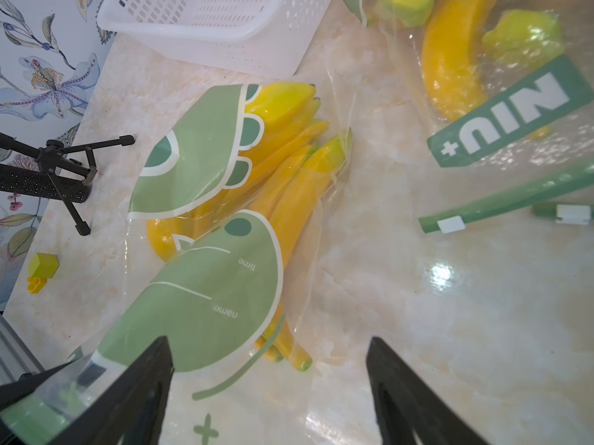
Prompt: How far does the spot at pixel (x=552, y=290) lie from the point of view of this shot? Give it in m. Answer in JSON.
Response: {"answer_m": 0.184}

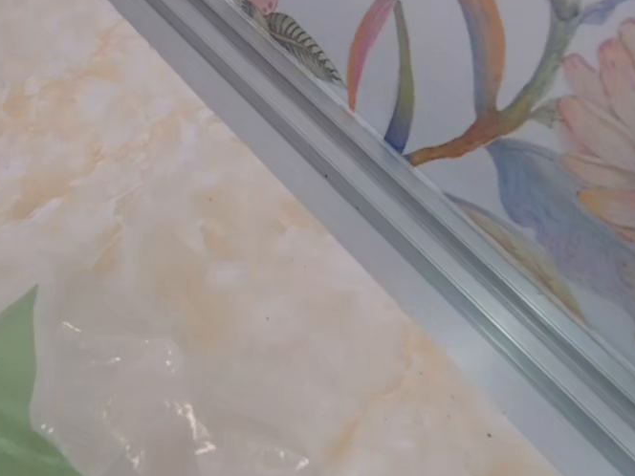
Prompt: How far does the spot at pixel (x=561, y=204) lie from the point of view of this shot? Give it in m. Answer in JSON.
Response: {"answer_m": 0.319}

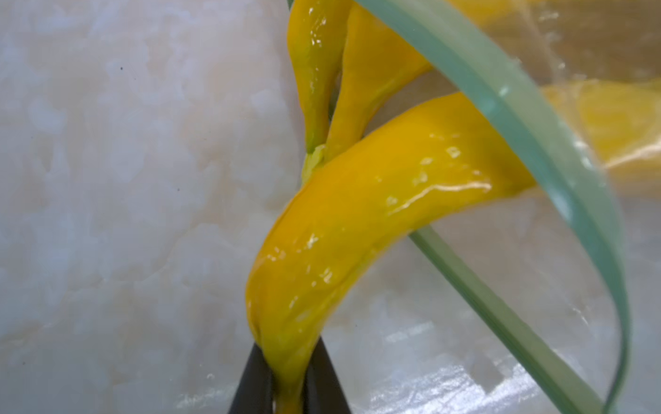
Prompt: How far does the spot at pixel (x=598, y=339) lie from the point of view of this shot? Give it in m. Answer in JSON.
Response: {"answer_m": 0.165}

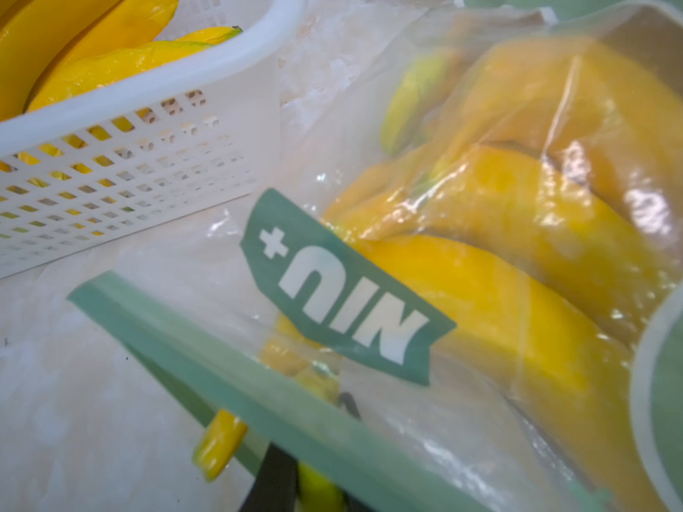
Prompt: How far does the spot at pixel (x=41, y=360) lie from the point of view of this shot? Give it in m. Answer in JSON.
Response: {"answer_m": 0.164}

